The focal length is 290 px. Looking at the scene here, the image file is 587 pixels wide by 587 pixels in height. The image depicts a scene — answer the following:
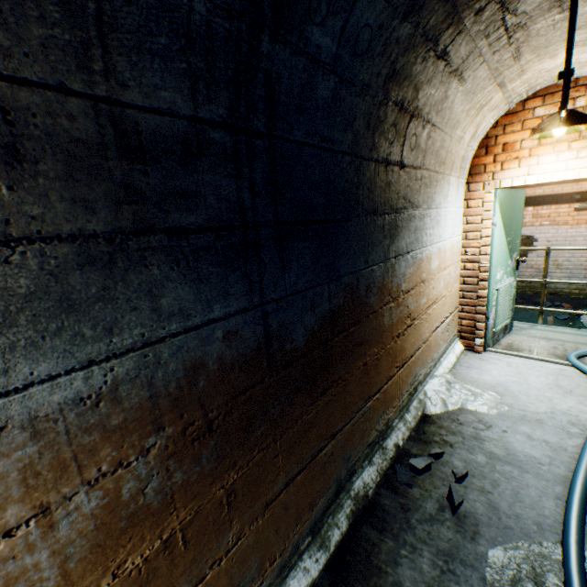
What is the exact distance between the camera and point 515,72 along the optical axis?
99.0 inches

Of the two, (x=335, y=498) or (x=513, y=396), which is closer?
(x=335, y=498)

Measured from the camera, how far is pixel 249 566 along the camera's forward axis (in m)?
1.34

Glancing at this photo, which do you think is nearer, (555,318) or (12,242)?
(12,242)

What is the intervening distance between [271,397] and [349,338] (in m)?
0.70

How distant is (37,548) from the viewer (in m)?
0.74

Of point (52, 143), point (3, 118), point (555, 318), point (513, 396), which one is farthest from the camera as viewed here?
point (555, 318)

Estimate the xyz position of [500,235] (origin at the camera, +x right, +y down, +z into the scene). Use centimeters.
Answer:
(266, -75, 378)

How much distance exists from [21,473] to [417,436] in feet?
8.92

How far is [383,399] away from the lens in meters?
2.34

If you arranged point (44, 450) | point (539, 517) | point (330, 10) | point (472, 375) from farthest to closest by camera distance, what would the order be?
point (472, 375), point (539, 517), point (330, 10), point (44, 450)

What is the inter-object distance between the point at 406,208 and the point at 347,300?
1087mm

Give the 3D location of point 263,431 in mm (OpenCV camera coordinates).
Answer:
(-134, 623, 1324)

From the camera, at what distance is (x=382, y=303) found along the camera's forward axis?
2.15 metres

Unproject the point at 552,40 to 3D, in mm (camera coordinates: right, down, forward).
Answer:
(1919, -1872, 2174)

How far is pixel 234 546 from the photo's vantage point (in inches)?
49.3

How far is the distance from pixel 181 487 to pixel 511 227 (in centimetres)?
475

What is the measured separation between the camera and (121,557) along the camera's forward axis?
898 millimetres

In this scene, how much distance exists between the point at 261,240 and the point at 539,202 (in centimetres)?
825

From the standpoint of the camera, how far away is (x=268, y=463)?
1368 mm

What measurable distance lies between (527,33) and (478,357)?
333 cm

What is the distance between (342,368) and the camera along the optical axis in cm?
181

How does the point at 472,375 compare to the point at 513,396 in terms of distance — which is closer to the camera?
the point at 513,396
